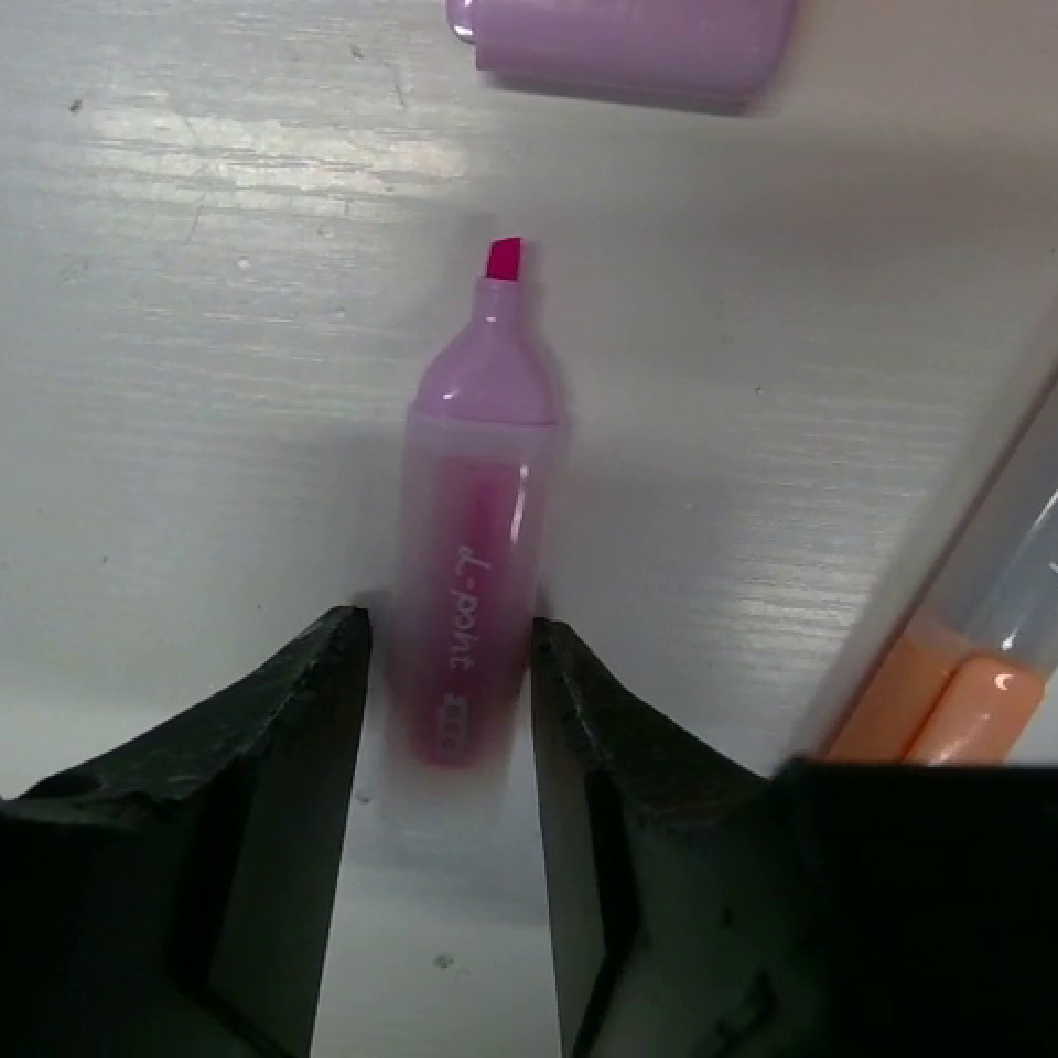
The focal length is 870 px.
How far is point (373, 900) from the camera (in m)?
0.172
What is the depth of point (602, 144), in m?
0.127
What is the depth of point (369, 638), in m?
0.151
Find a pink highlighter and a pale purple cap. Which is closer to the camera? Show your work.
Pink highlighter: at (486, 424), depth ≈ 13.1 cm
Pale purple cap: at (691, 49), depth ≈ 10.9 cm
Comparison: 10.9 < 13.1
Closer to the camera: pale purple cap
